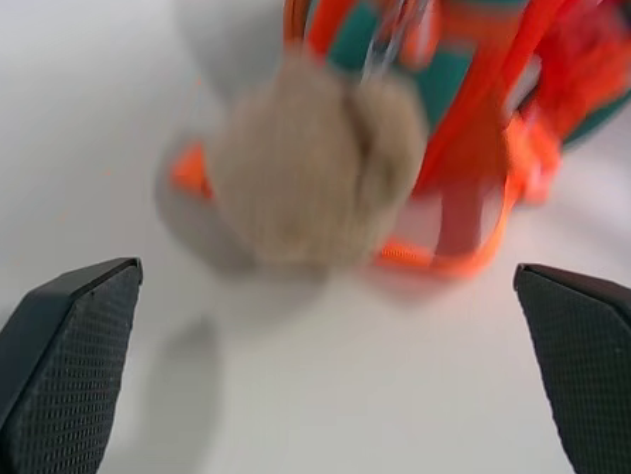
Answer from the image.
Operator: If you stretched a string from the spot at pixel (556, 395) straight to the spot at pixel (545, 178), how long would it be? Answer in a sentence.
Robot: My estimate is 8.3 inches.
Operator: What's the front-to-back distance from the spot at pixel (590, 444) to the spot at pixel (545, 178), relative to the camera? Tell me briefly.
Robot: Roughly 7.9 inches farther from the camera.
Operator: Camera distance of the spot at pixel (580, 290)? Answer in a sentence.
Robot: I'd say 3.4 inches.
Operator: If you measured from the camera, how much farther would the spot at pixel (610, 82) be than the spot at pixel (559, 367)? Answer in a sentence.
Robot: The gap is 6.8 inches.
